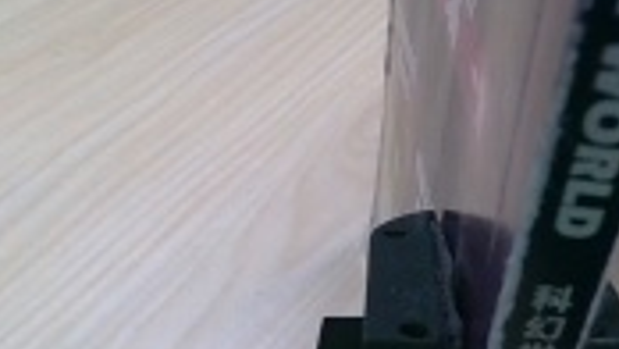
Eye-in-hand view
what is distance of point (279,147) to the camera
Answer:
0.370 metres
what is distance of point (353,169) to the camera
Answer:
0.357 metres
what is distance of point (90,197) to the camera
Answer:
0.347 metres
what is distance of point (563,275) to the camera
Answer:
0.056 metres
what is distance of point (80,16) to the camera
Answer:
0.465 metres
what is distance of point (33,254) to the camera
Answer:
0.322 metres
